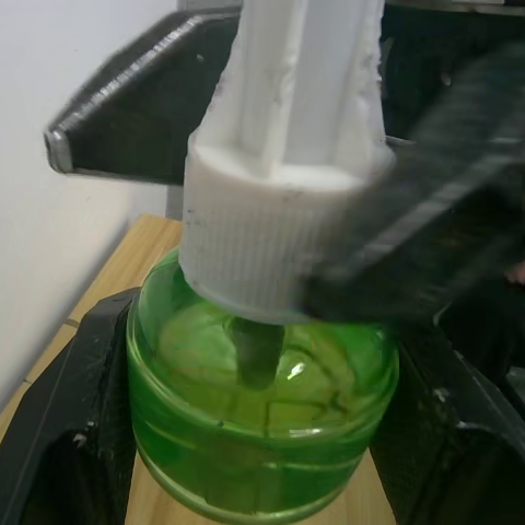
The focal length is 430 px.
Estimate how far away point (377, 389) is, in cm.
6.3
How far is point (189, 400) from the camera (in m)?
0.061
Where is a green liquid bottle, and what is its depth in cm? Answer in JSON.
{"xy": [236, 415], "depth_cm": 5.9}
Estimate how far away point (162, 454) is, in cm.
6.7
